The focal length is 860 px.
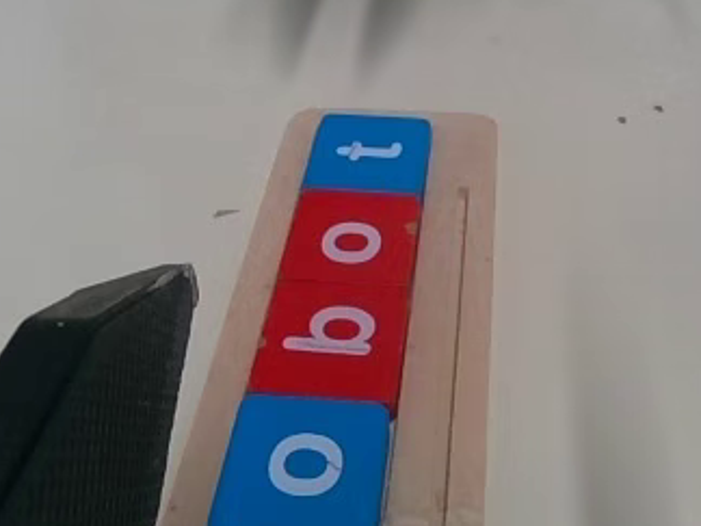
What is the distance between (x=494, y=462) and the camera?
0.611 ft

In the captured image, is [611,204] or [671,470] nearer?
[671,470]

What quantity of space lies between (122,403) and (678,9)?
27.9 centimetres

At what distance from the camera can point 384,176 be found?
9.30 inches

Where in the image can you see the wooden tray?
(459, 340)

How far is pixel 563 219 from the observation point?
0.234 metres

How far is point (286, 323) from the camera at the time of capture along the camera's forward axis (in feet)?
0.673

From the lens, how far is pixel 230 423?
0.630ft

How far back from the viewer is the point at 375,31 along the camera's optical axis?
0.300 meters

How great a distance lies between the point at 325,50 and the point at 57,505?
24.3 cm

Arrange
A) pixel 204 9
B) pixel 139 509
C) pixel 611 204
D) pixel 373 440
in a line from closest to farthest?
pixel 139 509 → pixel 373 440 → pixel 611 204 → pixel 204 9

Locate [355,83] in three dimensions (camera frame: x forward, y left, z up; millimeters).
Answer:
(280, -2, 60)

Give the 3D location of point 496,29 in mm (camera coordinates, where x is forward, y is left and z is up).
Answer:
(296, -52, 83)

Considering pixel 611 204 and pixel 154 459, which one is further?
pixel 611 204

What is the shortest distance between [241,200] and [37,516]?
0.605 ft

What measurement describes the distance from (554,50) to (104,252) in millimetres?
161

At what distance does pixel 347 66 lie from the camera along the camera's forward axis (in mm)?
287

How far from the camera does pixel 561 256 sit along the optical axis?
225mm
